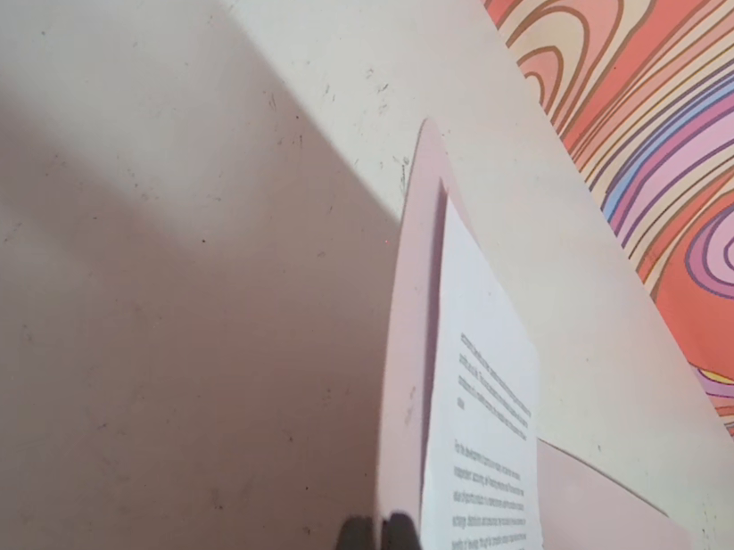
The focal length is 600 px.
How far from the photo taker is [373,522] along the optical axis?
0.321 feet

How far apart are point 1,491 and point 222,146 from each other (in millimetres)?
115

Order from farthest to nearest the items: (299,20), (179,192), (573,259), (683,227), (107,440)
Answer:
(683,227) > (573,259) > (299,20) > (179,192) > (107,440)

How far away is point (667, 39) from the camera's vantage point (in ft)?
1.523

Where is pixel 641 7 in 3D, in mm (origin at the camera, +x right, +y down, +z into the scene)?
(214, -197, 451)

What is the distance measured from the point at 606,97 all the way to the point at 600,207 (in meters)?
0.124

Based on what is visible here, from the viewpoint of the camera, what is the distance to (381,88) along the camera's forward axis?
0.298 metres

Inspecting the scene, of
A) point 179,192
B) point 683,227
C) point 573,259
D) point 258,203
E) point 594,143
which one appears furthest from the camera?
point 683,227

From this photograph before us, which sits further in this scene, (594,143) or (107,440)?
(594,143)

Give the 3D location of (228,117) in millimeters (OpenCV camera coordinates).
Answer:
(-50, -54, 212)

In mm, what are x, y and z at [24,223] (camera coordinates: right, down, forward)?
(-87, -13, 151)

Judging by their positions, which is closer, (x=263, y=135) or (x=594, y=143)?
(x=263, y=135)

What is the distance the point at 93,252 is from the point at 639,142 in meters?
0.507

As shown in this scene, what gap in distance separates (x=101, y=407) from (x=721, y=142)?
54.6 cm

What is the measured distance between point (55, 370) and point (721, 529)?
67.5 centimetres

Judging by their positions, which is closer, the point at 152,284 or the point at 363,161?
the point at 152,284

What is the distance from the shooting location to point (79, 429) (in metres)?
0.154

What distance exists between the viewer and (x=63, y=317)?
0.155 metres

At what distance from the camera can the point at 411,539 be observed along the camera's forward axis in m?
0.090

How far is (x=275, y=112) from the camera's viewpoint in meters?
0.232

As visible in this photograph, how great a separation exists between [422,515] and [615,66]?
0.465 m

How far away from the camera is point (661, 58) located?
47.6cm

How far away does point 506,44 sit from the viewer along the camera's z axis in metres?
0.494
